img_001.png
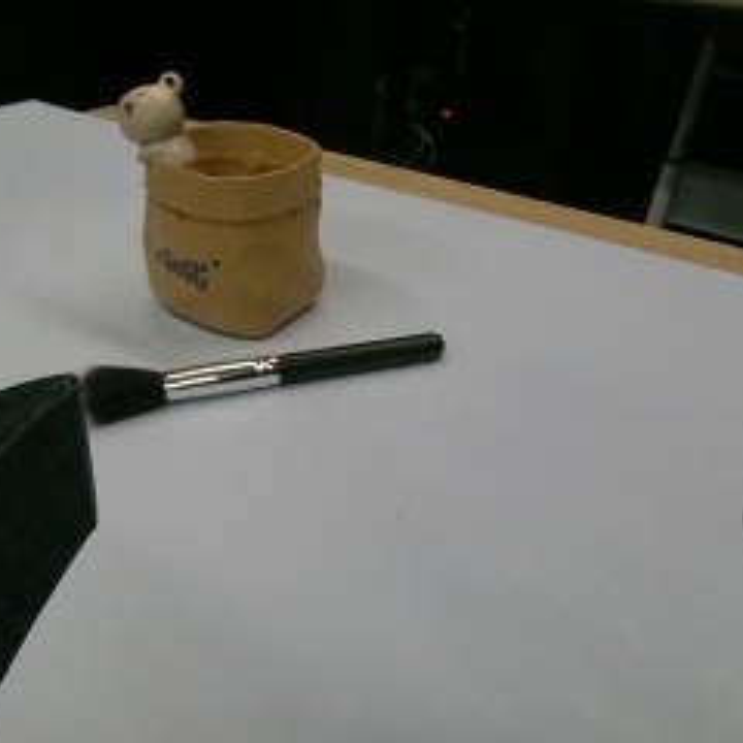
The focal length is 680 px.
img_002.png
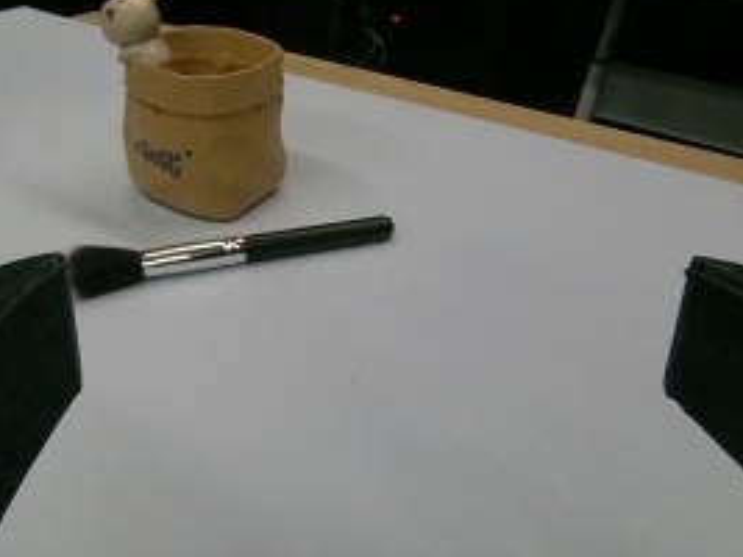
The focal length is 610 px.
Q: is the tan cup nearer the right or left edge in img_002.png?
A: left
